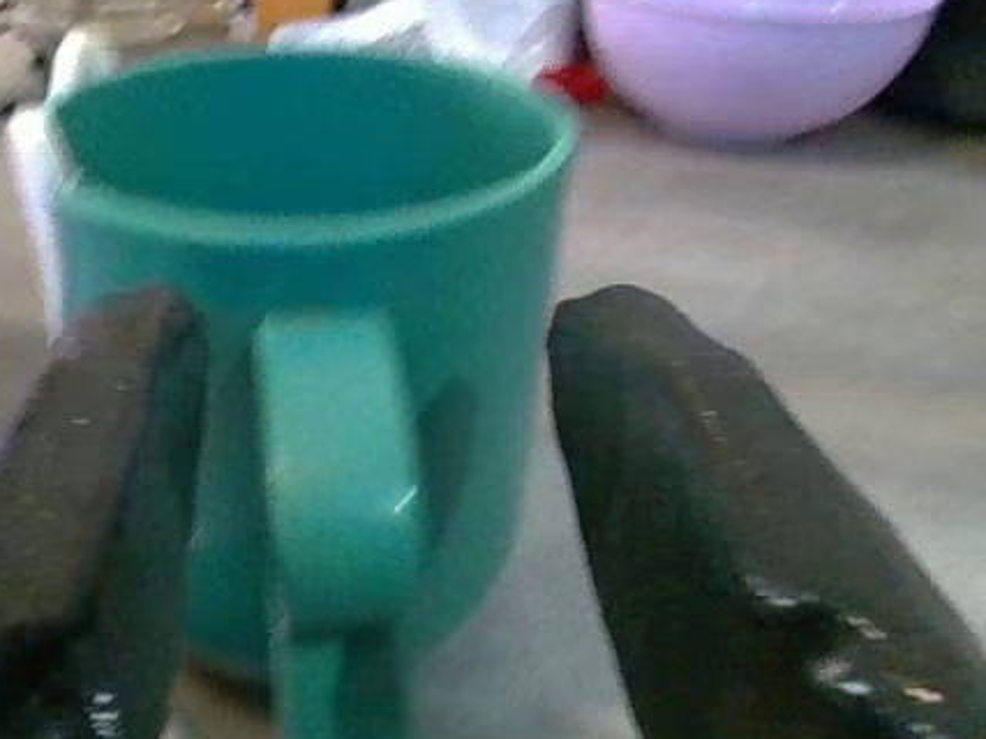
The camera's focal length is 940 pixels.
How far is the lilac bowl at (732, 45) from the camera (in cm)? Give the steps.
True span ≈ 12.5 cm
Edges: (592, 45), (917, 45)
Apparent span = 917 - 592 = 325 px
Depth = focal length * true span / apparent span = 940 * 12.5 / 325 = 36.2 cm
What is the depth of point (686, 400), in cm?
7.1
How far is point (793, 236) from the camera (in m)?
0.302
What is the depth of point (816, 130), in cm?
37.4
